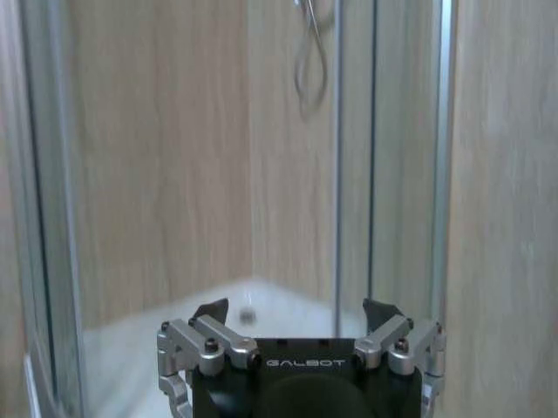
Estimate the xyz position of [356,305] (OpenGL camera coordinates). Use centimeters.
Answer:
(27.5, -25.7, -106.1)

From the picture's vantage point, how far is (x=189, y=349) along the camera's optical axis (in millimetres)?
133

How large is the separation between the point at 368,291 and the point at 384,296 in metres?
0.061

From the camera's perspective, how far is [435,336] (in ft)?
0.494

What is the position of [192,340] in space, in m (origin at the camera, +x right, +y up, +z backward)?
(-0.043, -0.045, -0.134)

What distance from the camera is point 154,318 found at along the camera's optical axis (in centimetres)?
107.5

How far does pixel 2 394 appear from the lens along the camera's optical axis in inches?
32.39

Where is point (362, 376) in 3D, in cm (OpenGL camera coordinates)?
(3.5, -5.3, -12.3)

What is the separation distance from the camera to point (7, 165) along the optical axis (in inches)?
31.70

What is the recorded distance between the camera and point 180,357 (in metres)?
0.148

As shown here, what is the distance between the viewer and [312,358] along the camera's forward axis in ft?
0.430

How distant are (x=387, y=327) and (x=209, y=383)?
0.090 meters

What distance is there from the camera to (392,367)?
12.7 cm

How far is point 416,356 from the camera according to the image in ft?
0.426
